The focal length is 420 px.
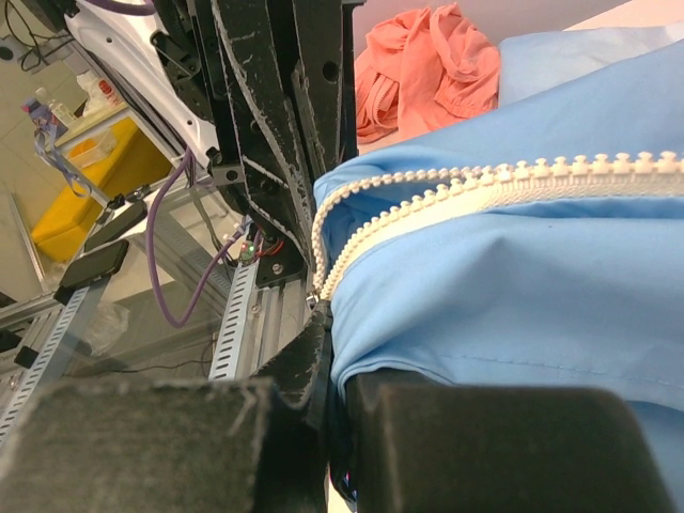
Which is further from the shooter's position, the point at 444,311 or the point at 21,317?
the point at 21,317

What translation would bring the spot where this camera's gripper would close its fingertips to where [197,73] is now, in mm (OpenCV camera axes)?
(-107, -156, 157)

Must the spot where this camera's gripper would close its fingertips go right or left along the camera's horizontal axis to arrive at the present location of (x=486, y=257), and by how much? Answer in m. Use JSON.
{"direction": "right", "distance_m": 0.029}

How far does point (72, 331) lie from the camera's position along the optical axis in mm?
673

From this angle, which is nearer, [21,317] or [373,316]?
[373,316]

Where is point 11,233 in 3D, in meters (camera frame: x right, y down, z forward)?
(-1.891, -0.148, 2.340)

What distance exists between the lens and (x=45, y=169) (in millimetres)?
2596

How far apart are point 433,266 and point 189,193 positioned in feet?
2.759

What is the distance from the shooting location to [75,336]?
26.57 inches

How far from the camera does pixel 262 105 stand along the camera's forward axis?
17.0cm

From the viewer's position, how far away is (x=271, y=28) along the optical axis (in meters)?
0.171

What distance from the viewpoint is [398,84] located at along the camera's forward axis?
1.868 ft

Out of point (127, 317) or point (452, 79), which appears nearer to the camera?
point (452, 79)

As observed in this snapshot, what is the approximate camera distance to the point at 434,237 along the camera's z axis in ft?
0.283

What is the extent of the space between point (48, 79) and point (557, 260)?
3.286 metres

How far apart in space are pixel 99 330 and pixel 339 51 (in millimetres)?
713

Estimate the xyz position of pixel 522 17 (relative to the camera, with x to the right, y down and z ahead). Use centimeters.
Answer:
(28.2, -38.2, 65.0)

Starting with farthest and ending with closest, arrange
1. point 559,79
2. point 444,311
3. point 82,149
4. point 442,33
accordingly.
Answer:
point 82,149
point 442,33
point 559,79
point 444,311

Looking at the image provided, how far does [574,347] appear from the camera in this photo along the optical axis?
81 millimetres

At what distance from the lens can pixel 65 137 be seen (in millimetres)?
1976

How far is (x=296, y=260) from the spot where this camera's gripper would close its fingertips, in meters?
0.371

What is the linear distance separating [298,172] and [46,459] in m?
0.152

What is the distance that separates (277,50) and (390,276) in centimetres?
13.0

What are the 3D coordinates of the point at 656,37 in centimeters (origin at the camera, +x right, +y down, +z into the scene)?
(32.2, -22.8, 42.5)

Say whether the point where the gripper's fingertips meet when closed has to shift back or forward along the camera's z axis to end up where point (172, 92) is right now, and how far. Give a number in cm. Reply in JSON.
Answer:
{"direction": "forward", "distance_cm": 29.0}

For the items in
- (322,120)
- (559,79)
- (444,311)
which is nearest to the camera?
(444,311)

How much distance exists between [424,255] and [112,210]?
1.004m
